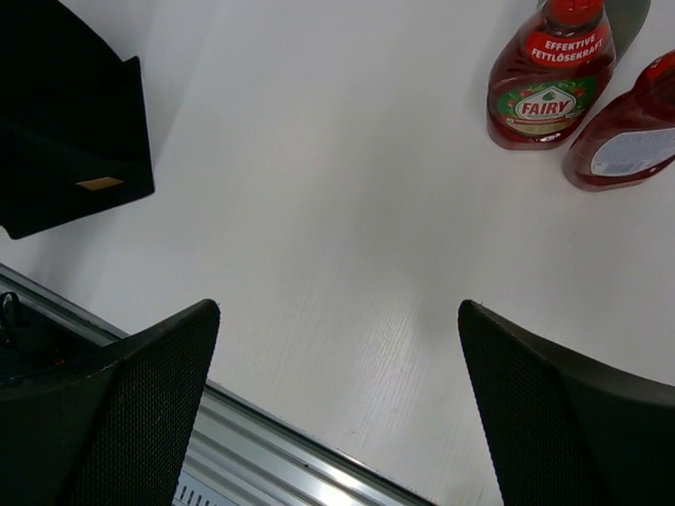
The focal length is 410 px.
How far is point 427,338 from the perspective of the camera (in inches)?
16.76

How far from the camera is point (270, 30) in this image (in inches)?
20.81

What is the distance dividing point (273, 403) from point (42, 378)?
41.0 cm

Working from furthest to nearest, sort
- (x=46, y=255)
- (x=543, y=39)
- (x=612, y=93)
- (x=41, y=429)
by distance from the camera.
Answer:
(x=46, y=255), (x=612, y=93), (x=543, y=39), (x=41, y=429)

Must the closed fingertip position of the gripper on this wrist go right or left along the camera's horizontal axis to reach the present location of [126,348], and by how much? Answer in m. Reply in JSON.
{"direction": "left", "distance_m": 0.050}

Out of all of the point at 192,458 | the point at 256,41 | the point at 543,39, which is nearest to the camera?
the point at 543,39

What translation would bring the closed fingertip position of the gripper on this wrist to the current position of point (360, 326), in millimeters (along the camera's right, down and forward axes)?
(21, 59, 297)

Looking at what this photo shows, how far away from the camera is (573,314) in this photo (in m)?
0.392

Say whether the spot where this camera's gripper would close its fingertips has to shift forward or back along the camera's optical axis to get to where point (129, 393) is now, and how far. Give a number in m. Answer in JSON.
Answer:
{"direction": "back", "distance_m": 0.062}

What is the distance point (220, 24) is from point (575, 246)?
0.517 metres

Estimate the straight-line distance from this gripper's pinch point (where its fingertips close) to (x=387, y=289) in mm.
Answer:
299

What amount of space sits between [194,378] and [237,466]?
1.312ft

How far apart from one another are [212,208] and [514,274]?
360 mm

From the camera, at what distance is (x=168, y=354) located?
10.7 centimetres

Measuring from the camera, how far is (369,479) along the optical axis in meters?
0.426

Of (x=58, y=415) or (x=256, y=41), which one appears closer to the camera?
(x=58, y=415)

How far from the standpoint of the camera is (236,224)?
505 millimetres

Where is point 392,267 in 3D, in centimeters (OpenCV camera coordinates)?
(5.5, 1.2, 44.6)

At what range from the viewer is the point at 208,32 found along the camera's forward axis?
0.556 m

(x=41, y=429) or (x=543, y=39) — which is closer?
(x=41, y=429)

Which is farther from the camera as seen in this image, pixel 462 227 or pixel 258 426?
pixel 258 426

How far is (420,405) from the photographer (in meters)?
0.419

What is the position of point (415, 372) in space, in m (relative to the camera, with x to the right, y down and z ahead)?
(0.075, 0.120, 0.425)

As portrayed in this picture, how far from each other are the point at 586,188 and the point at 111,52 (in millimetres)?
591

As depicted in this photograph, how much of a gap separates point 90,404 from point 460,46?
0.496 m

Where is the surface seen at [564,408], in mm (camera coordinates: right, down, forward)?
(43, 29, 79)

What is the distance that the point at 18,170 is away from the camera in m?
0.467
